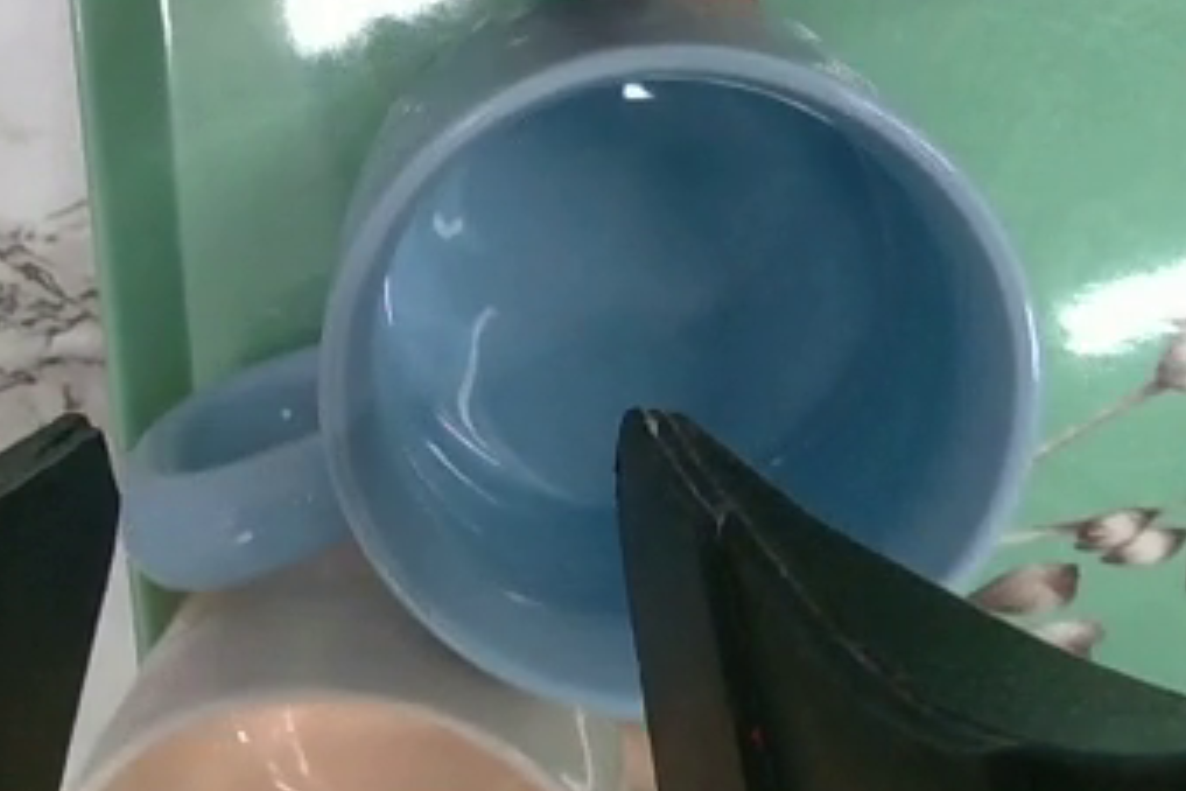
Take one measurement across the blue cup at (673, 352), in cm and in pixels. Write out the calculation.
True span: about 8.8 cm
Edge pixels: (451, 643), (872, 93)
Span in pixels = sqrt((872 - 451)^2 + (643 - 93)^2) = 693 px
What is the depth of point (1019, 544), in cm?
26.4
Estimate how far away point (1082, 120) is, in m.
0.245
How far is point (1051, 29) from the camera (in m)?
0.242
